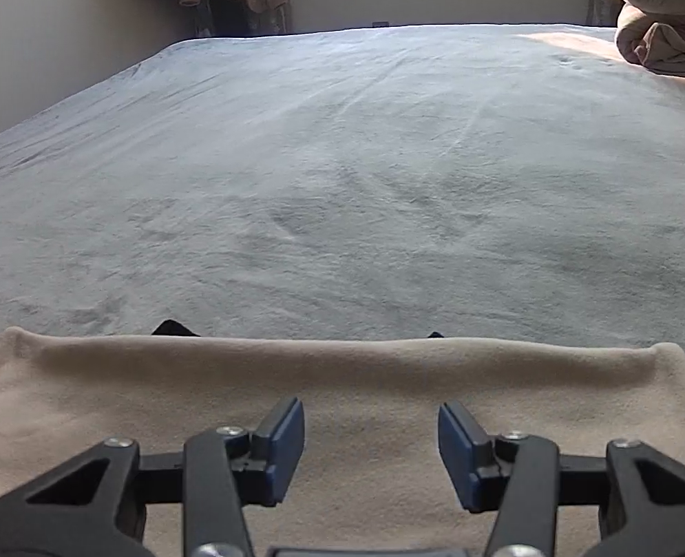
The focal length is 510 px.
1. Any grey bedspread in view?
yep
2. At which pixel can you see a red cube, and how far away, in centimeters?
I can't spot any red cube.
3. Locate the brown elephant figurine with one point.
This image doesn't seem to have a brown elephant figurine in it.
